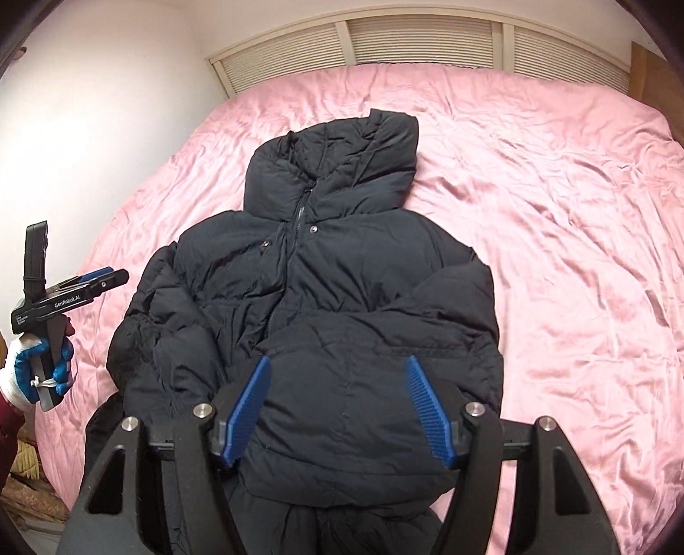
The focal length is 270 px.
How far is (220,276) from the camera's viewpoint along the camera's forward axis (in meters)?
0.34

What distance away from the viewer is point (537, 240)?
0.30 metres

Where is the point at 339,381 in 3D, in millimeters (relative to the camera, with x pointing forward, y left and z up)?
(199, 2, -83)

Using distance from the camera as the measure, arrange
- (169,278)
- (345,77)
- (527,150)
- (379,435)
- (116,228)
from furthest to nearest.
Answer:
(345,77) → (116,228) → (527,150) → (169,278) → (379,435)

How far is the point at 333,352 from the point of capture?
0.714ft

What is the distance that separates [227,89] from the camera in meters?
1.21

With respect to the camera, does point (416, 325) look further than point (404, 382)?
Yes

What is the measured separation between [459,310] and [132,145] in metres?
1.35

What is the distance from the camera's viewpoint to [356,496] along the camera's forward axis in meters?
0.15

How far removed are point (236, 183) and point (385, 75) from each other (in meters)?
0.65

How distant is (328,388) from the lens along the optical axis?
198mm

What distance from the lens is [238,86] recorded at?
1183mm

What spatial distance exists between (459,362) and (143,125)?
1430 mm

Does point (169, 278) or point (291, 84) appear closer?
point (169, 278)

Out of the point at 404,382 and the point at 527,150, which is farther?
the point at 527,150

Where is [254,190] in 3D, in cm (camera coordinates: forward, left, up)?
(39.5, 13.9, 14.1)

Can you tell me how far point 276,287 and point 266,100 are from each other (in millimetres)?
876

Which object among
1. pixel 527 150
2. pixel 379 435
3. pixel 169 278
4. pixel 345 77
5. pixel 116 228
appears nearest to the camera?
pixel 379 435

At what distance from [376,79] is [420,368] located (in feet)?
3.08

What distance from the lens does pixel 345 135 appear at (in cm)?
46.4

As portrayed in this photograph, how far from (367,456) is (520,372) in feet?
0.65

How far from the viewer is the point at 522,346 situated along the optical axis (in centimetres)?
25.2

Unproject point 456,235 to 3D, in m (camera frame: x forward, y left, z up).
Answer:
(0.352, -0.163, 0.062)
